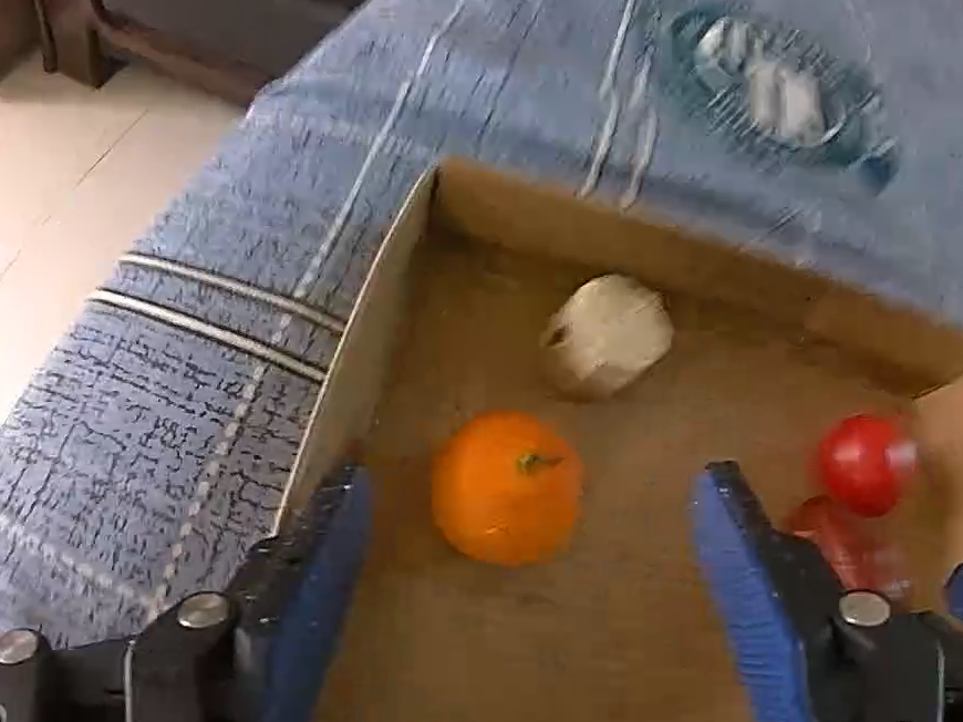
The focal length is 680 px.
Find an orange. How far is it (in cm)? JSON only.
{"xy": [506, 488], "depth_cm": 14.5}
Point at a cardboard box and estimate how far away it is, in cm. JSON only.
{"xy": [362, 350], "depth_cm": 15.5}
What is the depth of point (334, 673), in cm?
13.5
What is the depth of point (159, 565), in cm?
13.3
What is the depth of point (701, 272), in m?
0.20
